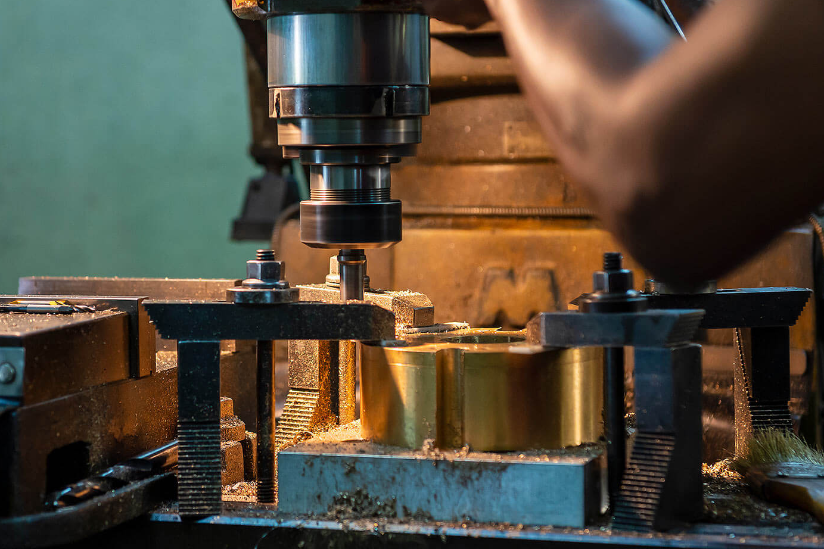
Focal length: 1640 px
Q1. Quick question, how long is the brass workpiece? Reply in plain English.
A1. The actual length of the brass workpiece is close to 14.7cm.

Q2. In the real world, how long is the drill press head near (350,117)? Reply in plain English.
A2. The maximum extent of the drill press head near (350,117) is roughly 15.2cm.

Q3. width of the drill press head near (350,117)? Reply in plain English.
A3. The true width of the drill press head near (350,117) is 10.0cm.

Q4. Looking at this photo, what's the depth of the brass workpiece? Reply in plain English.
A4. From where the picture was taken, the brass workpiece is about 100.3cm away.

